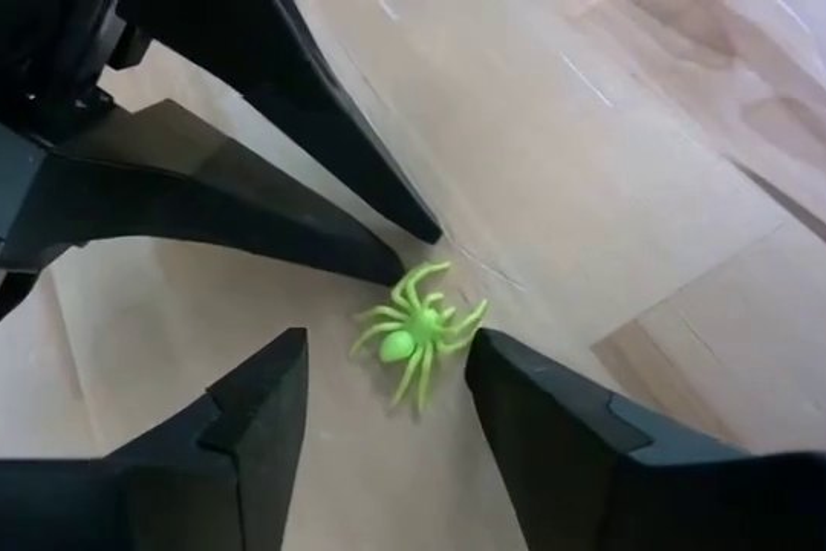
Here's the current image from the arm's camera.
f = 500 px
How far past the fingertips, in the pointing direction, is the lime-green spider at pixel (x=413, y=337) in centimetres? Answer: 0.5 cm
